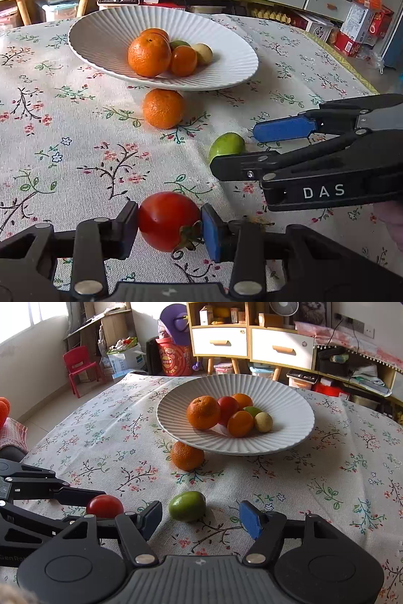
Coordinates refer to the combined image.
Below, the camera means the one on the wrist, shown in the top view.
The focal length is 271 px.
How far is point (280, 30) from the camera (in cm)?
46.8
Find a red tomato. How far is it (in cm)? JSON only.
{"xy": [169, 221], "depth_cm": 13.1}
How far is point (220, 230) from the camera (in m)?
0.105
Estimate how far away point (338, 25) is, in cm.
146.5
